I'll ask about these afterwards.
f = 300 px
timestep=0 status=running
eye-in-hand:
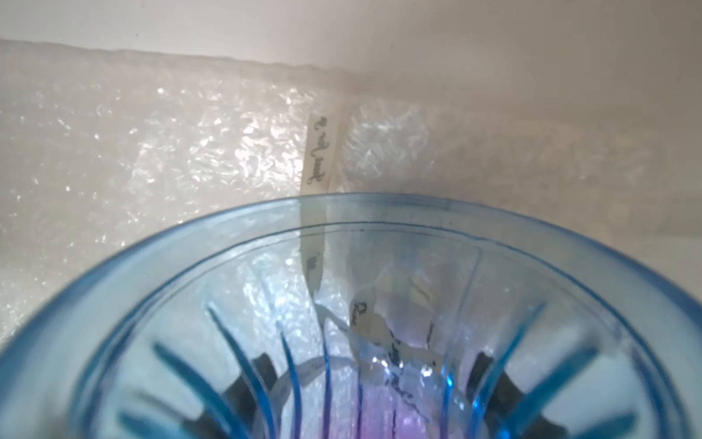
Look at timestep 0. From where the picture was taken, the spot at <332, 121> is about 4 inches away.
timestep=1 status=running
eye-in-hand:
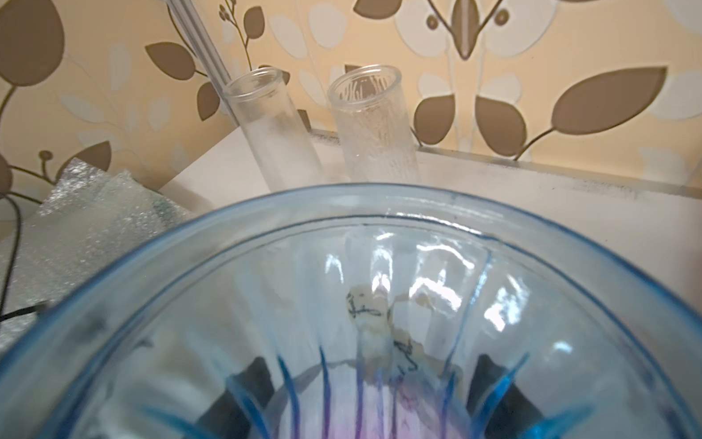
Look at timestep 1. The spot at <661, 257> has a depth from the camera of 11 inches.
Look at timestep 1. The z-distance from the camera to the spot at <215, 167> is 25 inches.
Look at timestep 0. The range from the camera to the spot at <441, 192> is 4 inches.
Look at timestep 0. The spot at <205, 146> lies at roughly 5 inches from the camera.
